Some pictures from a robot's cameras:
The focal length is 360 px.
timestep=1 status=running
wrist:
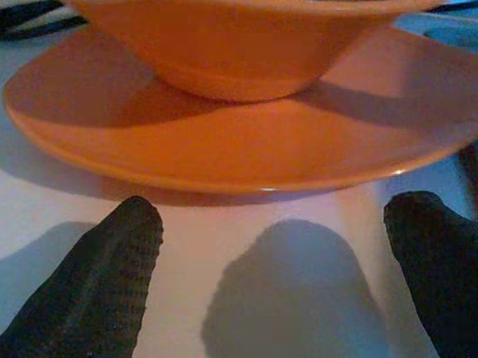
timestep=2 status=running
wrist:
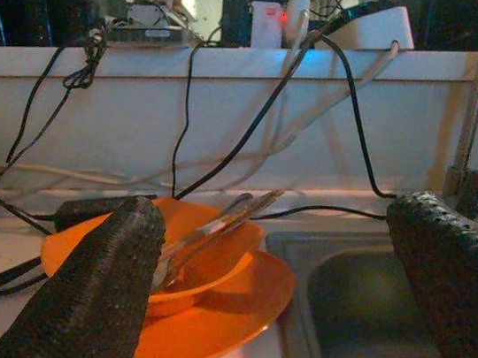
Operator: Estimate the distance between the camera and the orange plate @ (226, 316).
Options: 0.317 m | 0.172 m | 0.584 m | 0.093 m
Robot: 0.317 m
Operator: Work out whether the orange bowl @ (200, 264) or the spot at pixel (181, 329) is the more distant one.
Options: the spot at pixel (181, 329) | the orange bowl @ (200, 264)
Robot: the orange bowl @ (200, 264)
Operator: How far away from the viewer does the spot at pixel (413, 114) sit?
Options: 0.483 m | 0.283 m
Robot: 0.483 m
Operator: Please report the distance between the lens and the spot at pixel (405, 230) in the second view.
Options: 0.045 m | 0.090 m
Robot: 0.090 m
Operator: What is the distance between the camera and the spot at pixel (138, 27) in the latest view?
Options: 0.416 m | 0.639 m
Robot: 0.416 m
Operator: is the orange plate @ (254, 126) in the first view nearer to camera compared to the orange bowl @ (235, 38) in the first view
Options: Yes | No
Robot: No
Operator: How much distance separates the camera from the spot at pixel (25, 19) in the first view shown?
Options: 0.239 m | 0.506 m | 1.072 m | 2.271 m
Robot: 0.239 m
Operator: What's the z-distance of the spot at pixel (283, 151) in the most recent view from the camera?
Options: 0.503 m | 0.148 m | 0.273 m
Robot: 0.503 m
